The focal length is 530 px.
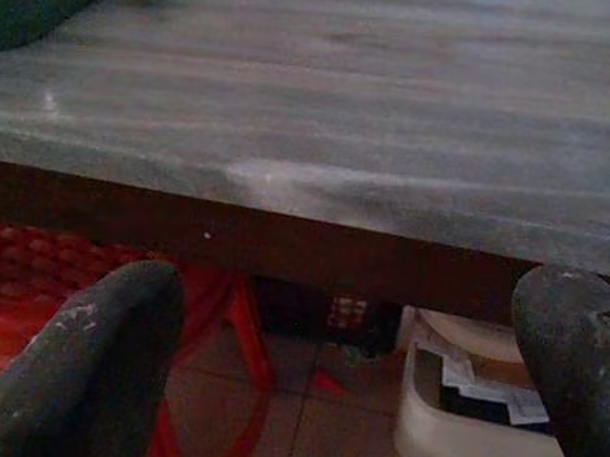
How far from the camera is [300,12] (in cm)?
25.9

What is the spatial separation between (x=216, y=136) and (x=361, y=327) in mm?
783

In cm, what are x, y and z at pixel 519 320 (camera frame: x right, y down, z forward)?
(4.1, 1.7, 9.8)

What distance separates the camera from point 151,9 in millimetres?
253

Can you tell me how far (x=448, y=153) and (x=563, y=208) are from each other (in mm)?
41

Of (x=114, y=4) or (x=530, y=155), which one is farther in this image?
(x=114, y=4)

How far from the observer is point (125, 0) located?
0.260 metres

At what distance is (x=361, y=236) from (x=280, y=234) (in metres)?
0.030

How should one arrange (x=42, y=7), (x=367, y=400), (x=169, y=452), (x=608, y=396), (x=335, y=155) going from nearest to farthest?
(x=608, y=396) < (x=335, y=155) < (x=42, y=7) < (x=169, y=452) < (x=367, y=400)

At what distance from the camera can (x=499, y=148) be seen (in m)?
0.185

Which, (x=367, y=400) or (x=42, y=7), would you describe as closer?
(x=42, y=7)

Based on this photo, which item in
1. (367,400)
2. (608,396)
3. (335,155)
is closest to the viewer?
(608,396)

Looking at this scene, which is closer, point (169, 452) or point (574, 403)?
point (574, 403)

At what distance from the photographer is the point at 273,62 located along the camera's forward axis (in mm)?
222

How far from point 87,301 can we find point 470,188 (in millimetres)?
128

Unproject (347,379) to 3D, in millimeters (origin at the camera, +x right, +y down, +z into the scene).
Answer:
(73, 258, 891)

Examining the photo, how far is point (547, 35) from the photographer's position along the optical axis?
0.835ft

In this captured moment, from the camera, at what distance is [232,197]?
186 mm

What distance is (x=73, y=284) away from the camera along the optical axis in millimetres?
443

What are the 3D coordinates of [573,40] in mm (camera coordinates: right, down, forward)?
(127, -89, 252)

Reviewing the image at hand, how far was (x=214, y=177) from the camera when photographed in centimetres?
18.1

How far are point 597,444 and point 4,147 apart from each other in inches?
7.93

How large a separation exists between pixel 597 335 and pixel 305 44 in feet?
0.632
